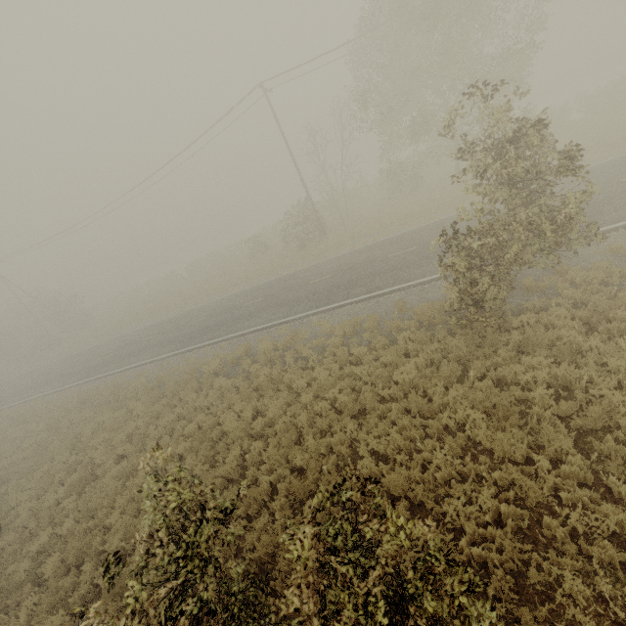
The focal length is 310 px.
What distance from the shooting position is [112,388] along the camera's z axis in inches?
698

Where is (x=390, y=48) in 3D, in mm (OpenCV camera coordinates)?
(4980, -16946, 20047)

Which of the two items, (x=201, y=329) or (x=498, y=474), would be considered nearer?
(x=498, y=474)

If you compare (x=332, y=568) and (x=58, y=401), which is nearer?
(x=332, y=568)

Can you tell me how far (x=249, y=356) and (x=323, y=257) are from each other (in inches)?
428

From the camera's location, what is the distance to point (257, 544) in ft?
22.0

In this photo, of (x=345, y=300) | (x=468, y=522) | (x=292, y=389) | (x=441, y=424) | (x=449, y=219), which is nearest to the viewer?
(x=468, y=522)

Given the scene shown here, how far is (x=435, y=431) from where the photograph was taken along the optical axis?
300 inches

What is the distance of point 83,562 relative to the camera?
9.17 metres

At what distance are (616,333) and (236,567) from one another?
970 centimetres

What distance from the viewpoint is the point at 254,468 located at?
905 centimetres

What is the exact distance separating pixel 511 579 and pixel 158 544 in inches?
210

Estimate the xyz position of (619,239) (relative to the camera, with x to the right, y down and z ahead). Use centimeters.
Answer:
(1035, -249, 1056)

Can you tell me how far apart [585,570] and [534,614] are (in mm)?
1110

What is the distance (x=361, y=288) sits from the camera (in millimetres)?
15570

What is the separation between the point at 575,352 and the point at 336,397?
6.29 m

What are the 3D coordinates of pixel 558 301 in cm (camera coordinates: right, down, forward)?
(710, -32, 903)

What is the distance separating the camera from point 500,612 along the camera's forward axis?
15.5 ft

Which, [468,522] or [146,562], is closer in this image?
[146,562]

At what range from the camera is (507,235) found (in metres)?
7.68

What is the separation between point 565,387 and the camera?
7309 millimetres

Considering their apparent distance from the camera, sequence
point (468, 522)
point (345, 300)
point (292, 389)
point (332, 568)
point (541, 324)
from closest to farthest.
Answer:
point (332, 568)
point (468, 522)
point (541, 324)
point (292, 389)
point (345, 300)
